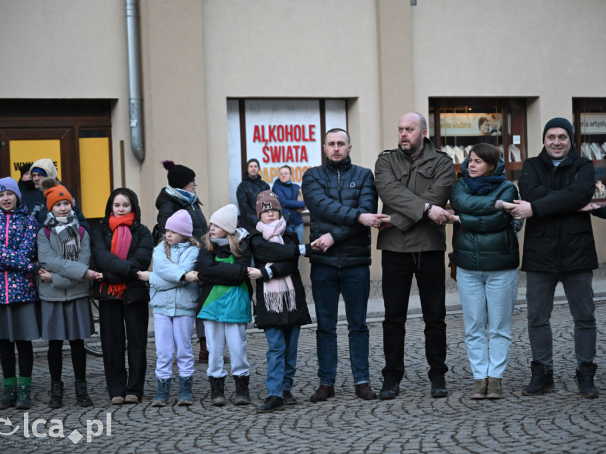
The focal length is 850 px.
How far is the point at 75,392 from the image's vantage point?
708 centimetres

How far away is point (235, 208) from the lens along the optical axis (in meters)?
6.53

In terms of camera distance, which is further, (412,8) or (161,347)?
(412,8)

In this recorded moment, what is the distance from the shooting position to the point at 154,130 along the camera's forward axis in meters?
12.5

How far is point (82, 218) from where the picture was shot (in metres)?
8.34

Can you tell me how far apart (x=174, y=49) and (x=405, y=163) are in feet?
22.4

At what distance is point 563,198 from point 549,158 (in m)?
0.42

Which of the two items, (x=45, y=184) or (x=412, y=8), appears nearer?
(x=45, y=184)

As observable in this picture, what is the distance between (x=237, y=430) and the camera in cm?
574

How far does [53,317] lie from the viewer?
6635 millimetres

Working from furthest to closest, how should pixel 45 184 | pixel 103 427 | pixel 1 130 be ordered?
1. pixel 1 130
2. pixel 45 184
3. pixel 103 427

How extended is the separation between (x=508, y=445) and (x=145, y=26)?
9131mm

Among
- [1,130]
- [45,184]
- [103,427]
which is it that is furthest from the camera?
[1,130]

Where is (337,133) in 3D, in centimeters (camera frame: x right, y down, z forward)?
(27, -73, 659)

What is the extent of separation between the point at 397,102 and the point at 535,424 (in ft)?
29.2

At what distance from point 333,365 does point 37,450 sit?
7.42ft

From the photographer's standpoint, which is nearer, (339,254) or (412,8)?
(339,254)

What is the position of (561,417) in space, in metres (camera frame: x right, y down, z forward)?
(1.76, 1.29, 5.73)

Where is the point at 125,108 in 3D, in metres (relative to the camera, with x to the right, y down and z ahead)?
(-2.63, -1.76, 12.61)

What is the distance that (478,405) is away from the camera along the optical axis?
6175 millimetres

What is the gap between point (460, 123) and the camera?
48.8ft

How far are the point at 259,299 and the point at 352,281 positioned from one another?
2.42 ft

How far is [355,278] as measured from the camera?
6.56m
